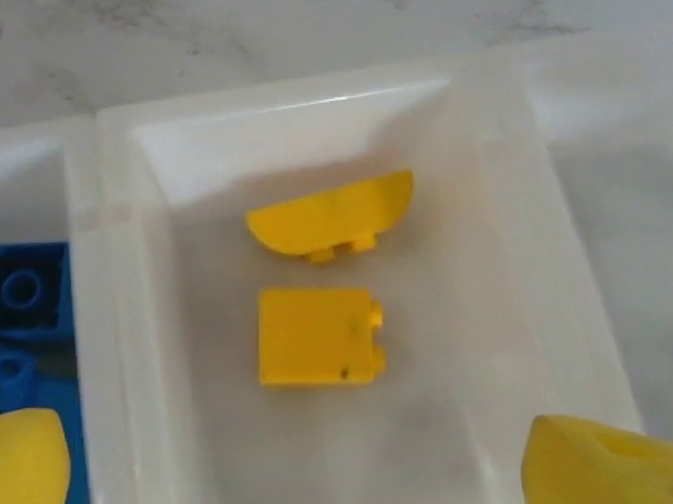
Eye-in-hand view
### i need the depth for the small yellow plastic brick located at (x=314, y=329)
about 8.3 in

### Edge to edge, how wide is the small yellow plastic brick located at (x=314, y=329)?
about 1.5 in

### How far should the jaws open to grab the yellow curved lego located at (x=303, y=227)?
about 0.8 in

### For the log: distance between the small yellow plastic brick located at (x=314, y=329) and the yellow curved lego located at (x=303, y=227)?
about 1.5 in

